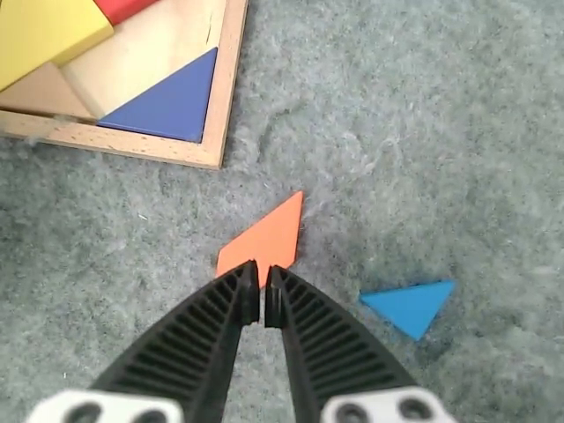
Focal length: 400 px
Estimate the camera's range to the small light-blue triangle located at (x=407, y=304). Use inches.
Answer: Roughly 7.5 inches from the viewpoint.
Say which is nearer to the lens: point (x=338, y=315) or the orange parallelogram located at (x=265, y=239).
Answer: Should be point (x=338, y=315).
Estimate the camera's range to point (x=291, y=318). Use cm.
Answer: That's 10.5 centimeters.
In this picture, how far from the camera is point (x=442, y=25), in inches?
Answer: Maybe 8.5 inches.
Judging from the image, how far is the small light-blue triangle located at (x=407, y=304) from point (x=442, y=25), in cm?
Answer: My estimate is 15.1 centimeters.
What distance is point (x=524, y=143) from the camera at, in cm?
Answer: The camera is 21.4 centimeters from point (x=524, y=143).
